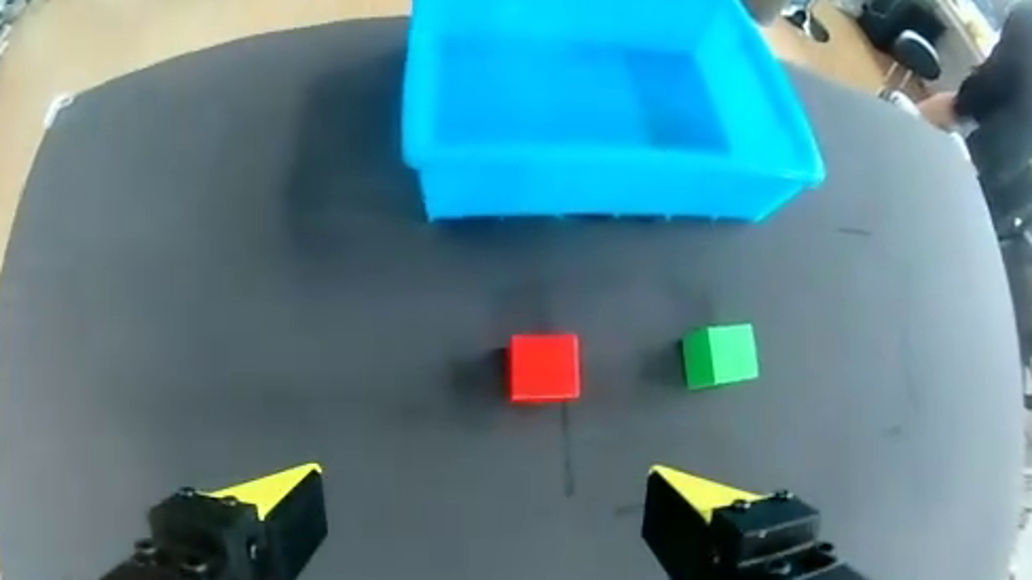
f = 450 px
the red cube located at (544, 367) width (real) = 1.3 inches.
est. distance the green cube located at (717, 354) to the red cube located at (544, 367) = 3.5 inches.
